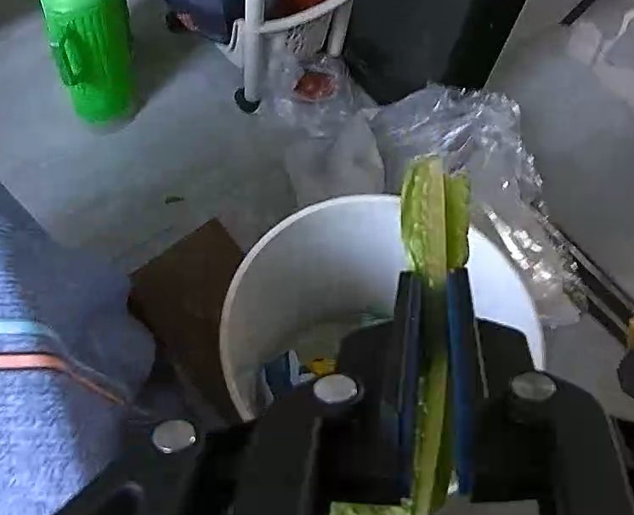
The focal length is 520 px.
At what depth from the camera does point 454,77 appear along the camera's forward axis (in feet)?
2.59

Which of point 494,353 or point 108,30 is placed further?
point 108,30

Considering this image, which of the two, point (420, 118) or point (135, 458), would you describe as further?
point (420, 118)

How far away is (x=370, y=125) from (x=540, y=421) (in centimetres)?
75.9

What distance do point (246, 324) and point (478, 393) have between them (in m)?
0.27

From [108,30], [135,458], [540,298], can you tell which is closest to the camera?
[135,458]

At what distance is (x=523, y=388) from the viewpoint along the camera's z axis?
3.13 inches

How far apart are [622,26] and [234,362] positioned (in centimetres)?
154.9

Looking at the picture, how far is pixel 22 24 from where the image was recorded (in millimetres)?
958

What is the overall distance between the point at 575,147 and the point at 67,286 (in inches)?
41.81

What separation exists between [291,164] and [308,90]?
16.3 cm

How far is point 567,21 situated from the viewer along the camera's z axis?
117.6 cm

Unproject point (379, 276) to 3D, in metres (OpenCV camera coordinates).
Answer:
(0.050, 0.016, 0.425)

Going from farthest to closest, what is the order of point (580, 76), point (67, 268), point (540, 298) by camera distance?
point (580, 76), point (540, 298), point (67, 268)

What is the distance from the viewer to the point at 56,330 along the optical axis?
206 mm

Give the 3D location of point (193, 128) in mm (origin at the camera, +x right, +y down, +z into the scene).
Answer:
(-232, -224, 922)

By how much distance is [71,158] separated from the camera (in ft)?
2.85

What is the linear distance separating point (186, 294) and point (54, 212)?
0.42m

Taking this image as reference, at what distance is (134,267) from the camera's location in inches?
31.65

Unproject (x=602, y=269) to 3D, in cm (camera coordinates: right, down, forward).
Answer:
(53.2, 4.0, 88.7)

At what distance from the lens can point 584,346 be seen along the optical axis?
31.91 inches

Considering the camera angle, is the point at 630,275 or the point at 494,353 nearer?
the point at 494,353

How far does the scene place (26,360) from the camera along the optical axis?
0.615 feet
